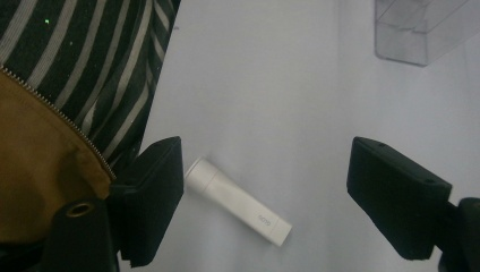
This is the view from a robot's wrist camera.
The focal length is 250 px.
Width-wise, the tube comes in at 19 millimetres.
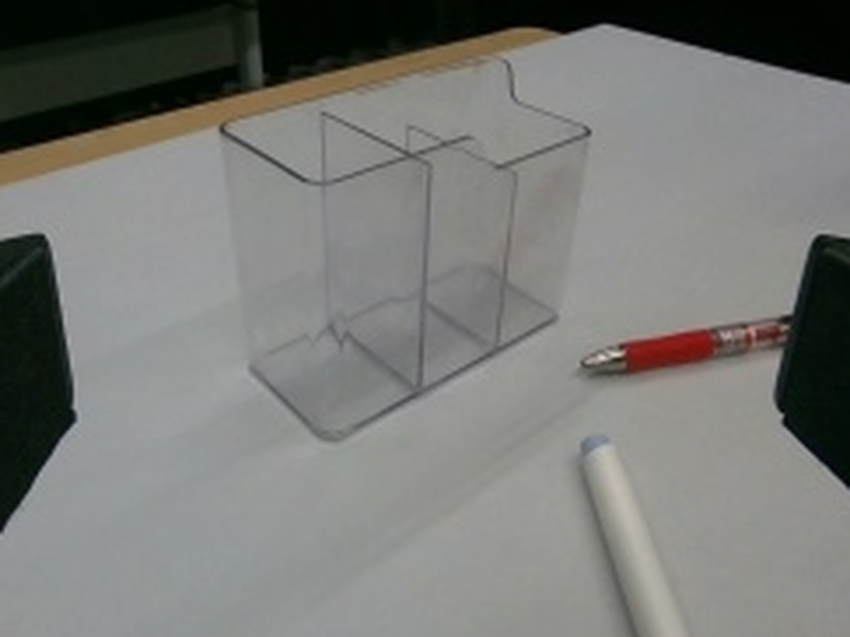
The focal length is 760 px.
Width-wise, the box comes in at 134 millimetres.
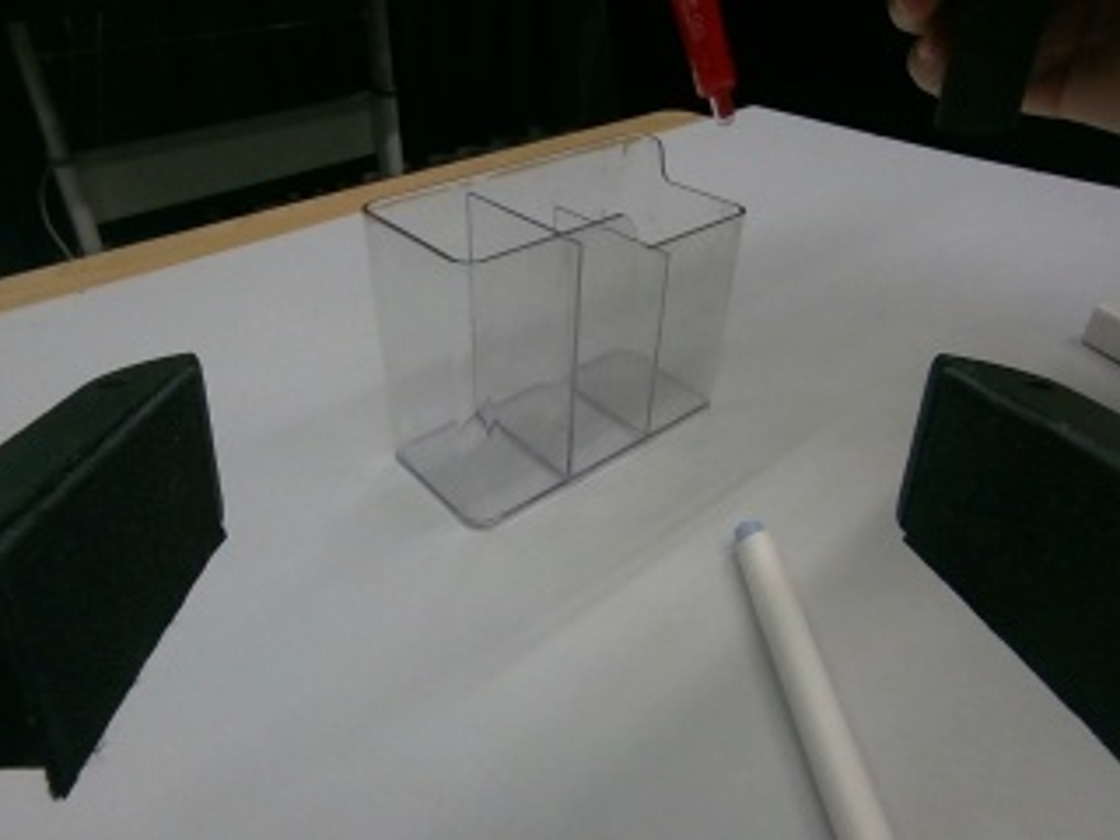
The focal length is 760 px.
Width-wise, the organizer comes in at 133 millimetres.
